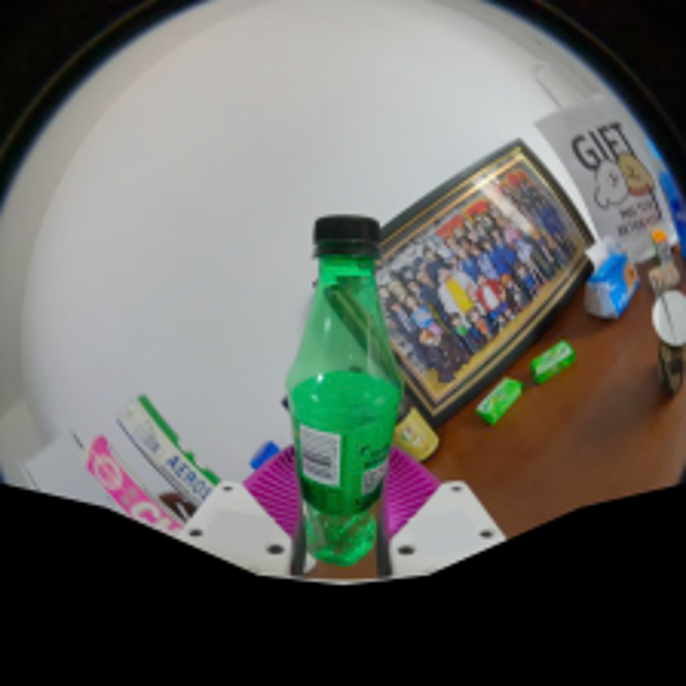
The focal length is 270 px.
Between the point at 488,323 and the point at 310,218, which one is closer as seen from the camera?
the point at 488,323

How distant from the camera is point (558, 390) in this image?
30.2 centimetres

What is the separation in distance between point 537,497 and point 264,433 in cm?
55.5

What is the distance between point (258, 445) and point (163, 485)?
37.7 cm

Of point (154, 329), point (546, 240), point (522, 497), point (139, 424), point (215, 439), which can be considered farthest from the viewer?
point (215, 439)

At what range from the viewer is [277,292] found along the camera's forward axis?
0.521 metres

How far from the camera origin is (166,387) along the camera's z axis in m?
0.558

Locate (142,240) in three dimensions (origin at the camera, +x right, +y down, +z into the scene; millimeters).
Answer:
(-504, -255, 488)

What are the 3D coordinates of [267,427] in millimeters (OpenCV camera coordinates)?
(-173, 195, 575)

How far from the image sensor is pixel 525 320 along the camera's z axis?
1.434ft

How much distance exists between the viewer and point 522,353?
0.439 meters

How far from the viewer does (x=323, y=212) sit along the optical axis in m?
0.489

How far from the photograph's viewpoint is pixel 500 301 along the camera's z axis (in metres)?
0.441

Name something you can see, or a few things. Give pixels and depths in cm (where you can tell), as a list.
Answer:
- white wall [185, 215]: 48.4 cm
- green plastic bottle [344, 384]
- brown table [568, 445]

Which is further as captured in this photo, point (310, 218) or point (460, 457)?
point (310, 218)

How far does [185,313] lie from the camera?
52.7 cm

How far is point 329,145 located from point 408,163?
6.85 inches

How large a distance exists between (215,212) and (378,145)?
38.0 centimetres
